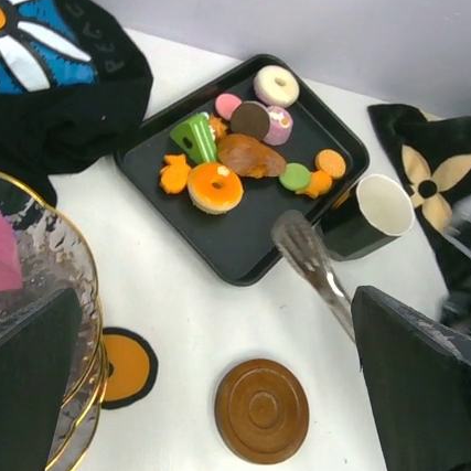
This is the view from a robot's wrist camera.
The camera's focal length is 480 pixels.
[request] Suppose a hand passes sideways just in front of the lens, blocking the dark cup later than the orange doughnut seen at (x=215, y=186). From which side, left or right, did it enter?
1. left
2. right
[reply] 1.
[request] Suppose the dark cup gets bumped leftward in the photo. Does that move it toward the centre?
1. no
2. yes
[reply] 2.
